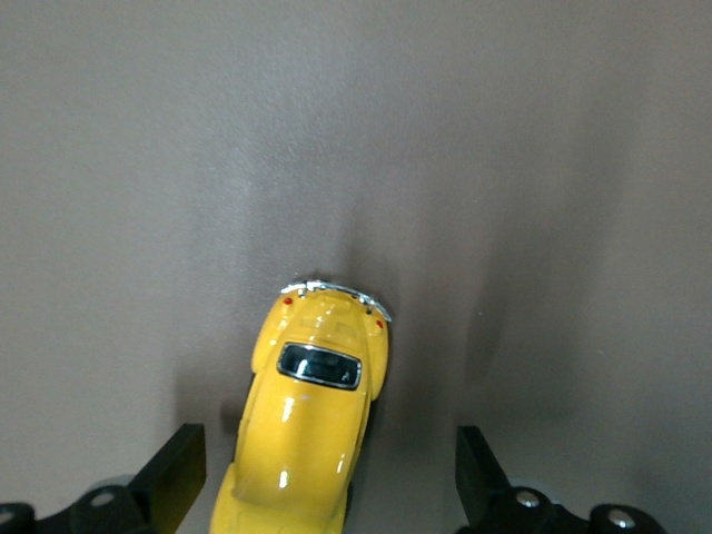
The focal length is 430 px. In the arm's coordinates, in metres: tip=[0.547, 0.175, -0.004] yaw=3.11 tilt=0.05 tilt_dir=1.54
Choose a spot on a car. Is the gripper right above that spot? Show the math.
Car: at (319, 355)
Spot straight below the gripper: (332, 434)
Offset right in the picture ≈ 0.000 m
Offset up in the picture ≈ 0.043 m
Picture right, in the arm's axes = (cos(yaw), sin(yaw)) = (cos(3.11), sin(3.11)) = (-1.000, 0.032)
Picture up, in the arm's axes = (-sin(yaw), cos(yaw)) = (-0.032, -1.000)
Move = offset right × picture right + offset up × picture up = 0.000 × (-1.000, 0.032) + 0.043 × (-0.032, -1.000) = (-0.001, -0.043) m
Target = tip + move = (0.547, 0.175) + (-0.001, -0.043) = (0.546, 0.132) m
Distance to move = √((-0.001)² + (-0.043)²) = 0.043 m
Lined up (within 0.02 m)? 0.043 ≥ 0.02, so no
